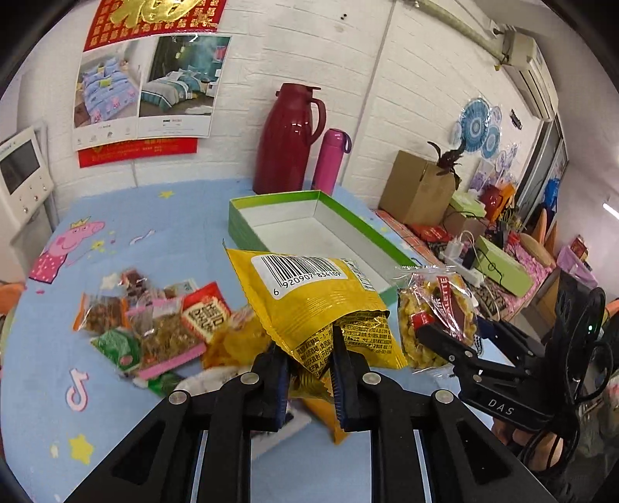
Where along the depth axis is the spot at pixel (225,79), counting from the camera? Give it in mm. Tell me briefly. -> Somewhere near 421 millimetres.
Find the distance between the spot at pixel (125,177) and the camera. Give it in mm. Answer in a sentence. -> It's about 468 millimetres away.
What is the distance between the camera and the spot at pixel (291,136)? Give it in mm. Tell me briefly. -> About 496 millimetres from the camera.
Measure how much further back the spot at pixel (332,105) is relative to the spot at pixel (160,347). Give it in mm. Tell me briefly. -> Around 389 millimetres, I think.
Can you tell me which is farther away, the spot at pixel (187,398) or the spot at pixel (493,165)? Tell me briefly. -> The spot at pixel (493,165).
Measure how far the spot at pixel (125,177) and the spot at pixel (160,347) are from each other. Give it in mm. Answer in a sentence. -> It comes to 563 millimetres.
